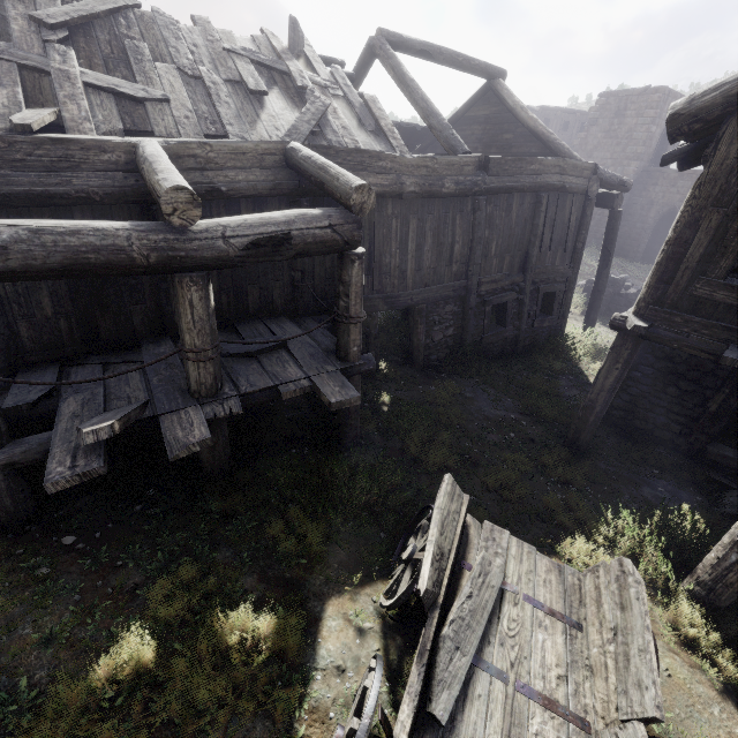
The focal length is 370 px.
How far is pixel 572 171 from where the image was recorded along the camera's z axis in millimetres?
10461

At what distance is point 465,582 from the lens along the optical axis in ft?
11.9

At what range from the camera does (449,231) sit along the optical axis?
355 inches

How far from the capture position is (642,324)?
630cm

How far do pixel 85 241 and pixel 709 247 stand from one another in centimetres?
838

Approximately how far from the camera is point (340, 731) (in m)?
2.79

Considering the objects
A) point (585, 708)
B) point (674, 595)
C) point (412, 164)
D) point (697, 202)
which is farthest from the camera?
point (412, 164)

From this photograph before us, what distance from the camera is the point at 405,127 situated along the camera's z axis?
1481 centimetres

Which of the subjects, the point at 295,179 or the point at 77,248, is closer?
the point at 77,248

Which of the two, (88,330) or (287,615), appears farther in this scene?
(88,330)

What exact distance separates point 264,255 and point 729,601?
720 cm

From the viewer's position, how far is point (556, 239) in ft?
37.1

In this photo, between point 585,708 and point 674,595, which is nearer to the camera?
point 585,708

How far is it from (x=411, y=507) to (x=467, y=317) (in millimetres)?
6239

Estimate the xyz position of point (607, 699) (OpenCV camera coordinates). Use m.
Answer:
(1.93, 2.68, 3.00)

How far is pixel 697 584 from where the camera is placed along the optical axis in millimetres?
4703

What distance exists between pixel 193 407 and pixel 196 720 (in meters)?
3.15

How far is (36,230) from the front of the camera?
3588 millimetres

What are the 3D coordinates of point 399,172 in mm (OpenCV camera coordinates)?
(641, -4121, 7734)

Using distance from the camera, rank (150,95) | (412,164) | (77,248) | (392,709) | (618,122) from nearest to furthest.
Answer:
1. (392,709)
2. (77,248)
3. (150,95)
4. (412,164)
5. (618,122)

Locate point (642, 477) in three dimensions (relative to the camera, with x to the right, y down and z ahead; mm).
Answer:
(5648, 2247, 7609)

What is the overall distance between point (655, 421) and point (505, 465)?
459 centimetres

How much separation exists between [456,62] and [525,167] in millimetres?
5575
